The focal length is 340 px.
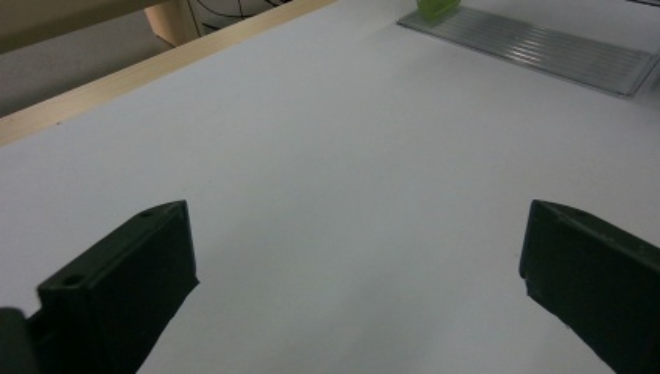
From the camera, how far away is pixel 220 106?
0.312 m

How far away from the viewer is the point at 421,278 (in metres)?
0.196

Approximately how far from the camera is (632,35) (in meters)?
0.373

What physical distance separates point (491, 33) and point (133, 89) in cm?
40.4

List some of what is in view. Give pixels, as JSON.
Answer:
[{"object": "clear ridged tray", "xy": [537, 49]}]

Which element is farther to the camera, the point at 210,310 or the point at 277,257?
the point at 277,257

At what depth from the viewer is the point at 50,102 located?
354 mm

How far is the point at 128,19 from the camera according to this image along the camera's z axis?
77.07 inches

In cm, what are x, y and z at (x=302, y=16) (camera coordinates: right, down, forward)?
(-3.6, -22.1, 43.6)

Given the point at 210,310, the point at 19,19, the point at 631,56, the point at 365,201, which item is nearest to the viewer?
the point at 210,310

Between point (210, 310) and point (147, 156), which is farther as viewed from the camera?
point (147, 156)

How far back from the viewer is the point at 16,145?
281mm

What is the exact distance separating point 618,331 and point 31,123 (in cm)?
44.6

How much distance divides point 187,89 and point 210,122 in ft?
0.208

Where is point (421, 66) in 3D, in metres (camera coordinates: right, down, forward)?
(0.094, -0.125, 0.348)

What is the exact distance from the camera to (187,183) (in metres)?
0.249

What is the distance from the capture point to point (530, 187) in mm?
238

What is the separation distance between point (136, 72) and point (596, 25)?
1.766ft
